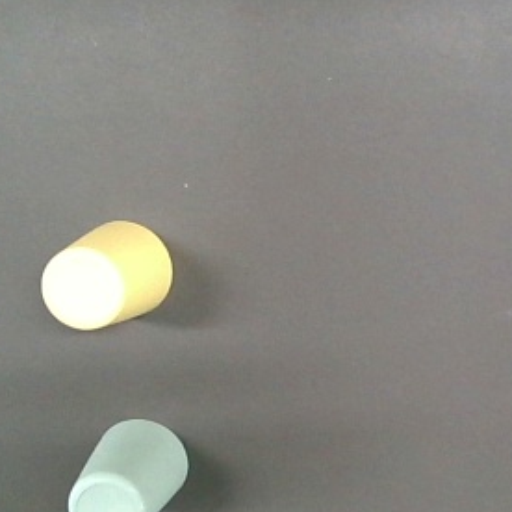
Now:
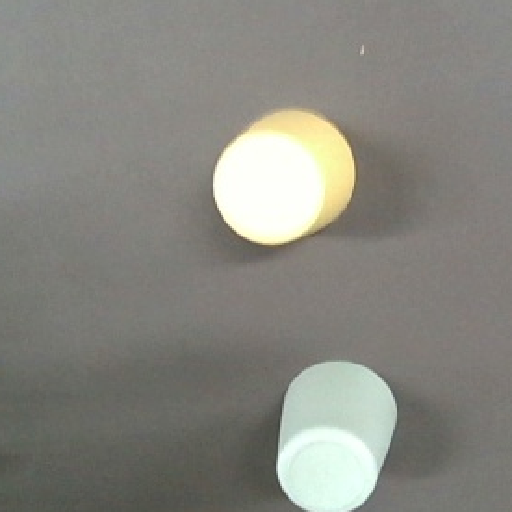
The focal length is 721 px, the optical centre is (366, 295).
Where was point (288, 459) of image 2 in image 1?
[76, 494]
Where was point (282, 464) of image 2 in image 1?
[73, 498]
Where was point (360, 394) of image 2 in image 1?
[158, 448]
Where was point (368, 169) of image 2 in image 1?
[182, 274]
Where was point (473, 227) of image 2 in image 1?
[261, 329]
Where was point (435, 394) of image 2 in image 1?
[220, 455]
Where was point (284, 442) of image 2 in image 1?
[78, 480]
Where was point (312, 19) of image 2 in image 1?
[151, 156]
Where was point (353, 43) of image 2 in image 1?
[180, 178]
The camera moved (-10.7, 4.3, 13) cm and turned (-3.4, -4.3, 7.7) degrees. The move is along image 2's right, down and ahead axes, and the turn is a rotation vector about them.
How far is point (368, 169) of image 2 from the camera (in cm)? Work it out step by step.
Match in image 1: (182, 274)
Lens distortion: small
Without the rotation = (182, 274) rotated by (3.4, 4.3, -7.7) degrees = (234, 253)
Shift in x = 234 - 368 = -134 px
Pixels from centre = 234 - 366 = -132 px
Depth = (focal length · move right - pixels from centre · move ahead) / shift = (721 · (-10.7) - (-132) · 13) / (-134) = (-7714.7 - (-1716)) / (-134) = -5998.7 / (-134) = 44.8 cm
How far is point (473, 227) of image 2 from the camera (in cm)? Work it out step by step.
Match in image 1: (261, 329)
Lens distortion: small
Without the rotation = (261, 329) rotated by (3.4, 4.3, -7.7) degrees = (318, 296)
Shift in x = 318 - 473 = -155 px
Pixels from centre = 318 - 366 = -48 px
Depth = (focal length · move right - pixels from centre · move ahead) / shift = (721 · (-10.7) - (-48) · 13) / (-155) = (-7714.7 - (-624)) / (-155) = -7090.7 / (-155) = 45.7 cm
